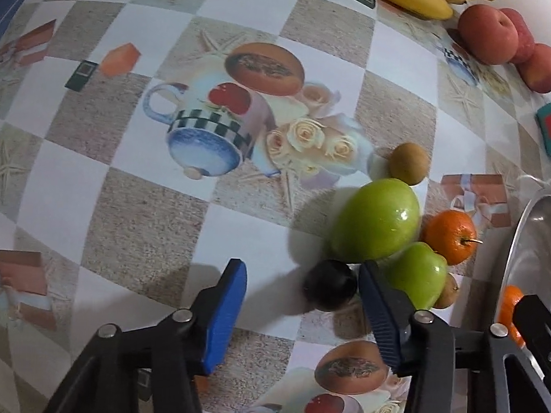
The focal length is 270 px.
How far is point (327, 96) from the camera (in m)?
0.166
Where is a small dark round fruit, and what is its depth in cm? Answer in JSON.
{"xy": [330, 283], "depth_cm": 12.4}
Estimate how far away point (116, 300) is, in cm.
11.5
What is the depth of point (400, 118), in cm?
17.7
